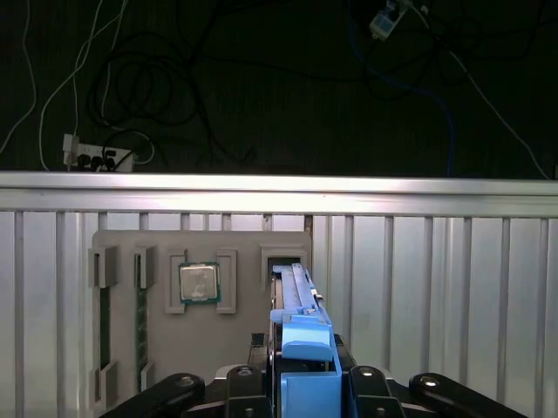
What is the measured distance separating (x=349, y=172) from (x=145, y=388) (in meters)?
0.995

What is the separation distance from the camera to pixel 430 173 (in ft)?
3.917

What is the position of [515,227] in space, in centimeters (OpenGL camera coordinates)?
(23.9, -1.4, -34.5)

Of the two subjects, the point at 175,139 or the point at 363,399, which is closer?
the point at 363,399

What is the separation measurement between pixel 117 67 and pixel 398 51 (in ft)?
3.142

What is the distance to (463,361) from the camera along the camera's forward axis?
0.347 meters

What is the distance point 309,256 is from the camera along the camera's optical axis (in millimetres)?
332

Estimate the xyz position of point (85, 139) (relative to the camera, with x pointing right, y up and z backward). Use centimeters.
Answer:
(-65.4, 25.0, -115.7)

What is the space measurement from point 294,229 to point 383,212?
0.090 metres

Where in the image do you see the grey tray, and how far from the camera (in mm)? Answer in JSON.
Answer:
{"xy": [201, 348], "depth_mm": 327}

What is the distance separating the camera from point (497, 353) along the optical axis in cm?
34.8

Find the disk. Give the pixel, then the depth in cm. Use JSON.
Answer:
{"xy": [296, 293], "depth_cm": 18.5}

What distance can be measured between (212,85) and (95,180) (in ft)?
3.036

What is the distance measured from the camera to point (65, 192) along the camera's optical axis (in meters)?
0.330

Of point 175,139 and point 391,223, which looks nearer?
point 391,223

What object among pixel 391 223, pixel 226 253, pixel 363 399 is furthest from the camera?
pixel 391 223

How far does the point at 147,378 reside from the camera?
0.311m

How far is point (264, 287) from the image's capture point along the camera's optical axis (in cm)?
32.3

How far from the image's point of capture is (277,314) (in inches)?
5.97
